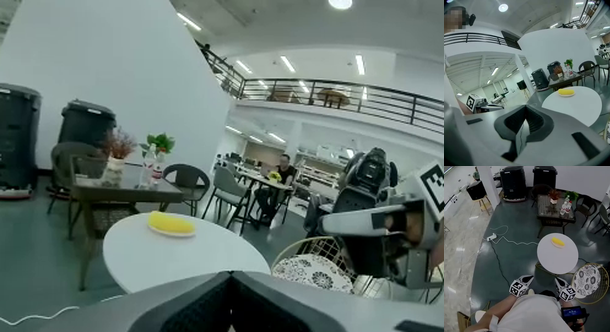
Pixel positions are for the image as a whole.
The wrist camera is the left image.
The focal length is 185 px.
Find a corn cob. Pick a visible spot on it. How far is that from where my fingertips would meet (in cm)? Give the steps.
Where the fingertips would meet: pixel (239, 266), depth ≈ 11.0 cm
Corn cob: pixel (173, 222), depth ≈ 60.0 cm
Ahead = object depth - fingertip depth = 60.0 - 11.0 = 49.0 cm
Right of the fingertips ≈ -18.6 cm
Down from the fingertips ≈ 8.4 cm
Straight-line distance = √(ahead² + right² + down²) = √(49.0² + (-18.6)² + 8.4²) = 53.1 cm
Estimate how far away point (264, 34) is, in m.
4.663
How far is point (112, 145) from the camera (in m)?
1.020
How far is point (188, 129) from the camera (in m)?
3.270
